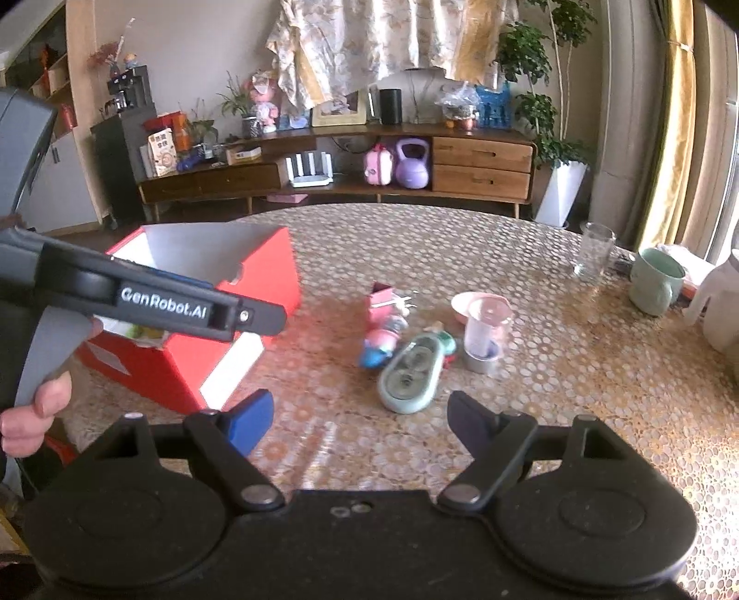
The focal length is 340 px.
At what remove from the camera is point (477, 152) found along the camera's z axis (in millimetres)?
1461

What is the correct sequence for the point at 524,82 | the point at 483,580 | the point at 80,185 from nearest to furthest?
the point at 483,580 → the point at 524,82 → the point at 80,185

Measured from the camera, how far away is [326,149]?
1864 millimetres

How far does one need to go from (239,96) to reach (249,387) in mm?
2065

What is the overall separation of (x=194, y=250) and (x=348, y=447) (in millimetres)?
347

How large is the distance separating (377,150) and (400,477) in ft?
5.558

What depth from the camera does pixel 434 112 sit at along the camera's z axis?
5.476 feet

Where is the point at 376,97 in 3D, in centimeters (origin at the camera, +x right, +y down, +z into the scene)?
(7.3, -121.0, 164.1)

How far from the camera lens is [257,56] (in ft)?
5.203

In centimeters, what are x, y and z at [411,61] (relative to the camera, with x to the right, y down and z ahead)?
(24.3, -128.5, 139.0)

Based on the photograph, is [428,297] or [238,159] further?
[238,159]

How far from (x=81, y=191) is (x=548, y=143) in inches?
134.22

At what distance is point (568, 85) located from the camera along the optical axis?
121.3cm

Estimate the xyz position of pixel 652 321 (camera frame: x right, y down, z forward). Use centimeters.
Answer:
(40.6, 1.1, 35.5)

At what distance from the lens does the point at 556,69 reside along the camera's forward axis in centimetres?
118.5

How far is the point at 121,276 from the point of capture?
0.313 ft

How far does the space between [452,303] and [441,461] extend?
7.30 inches

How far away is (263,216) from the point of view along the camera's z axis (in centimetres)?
69.7

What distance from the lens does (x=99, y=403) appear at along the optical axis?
31.2cm

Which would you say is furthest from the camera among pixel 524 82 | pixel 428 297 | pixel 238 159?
pixel 238 159

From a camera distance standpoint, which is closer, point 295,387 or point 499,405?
point 499,405

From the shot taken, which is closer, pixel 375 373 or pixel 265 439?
pixel 265 439

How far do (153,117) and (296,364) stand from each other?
2.598m
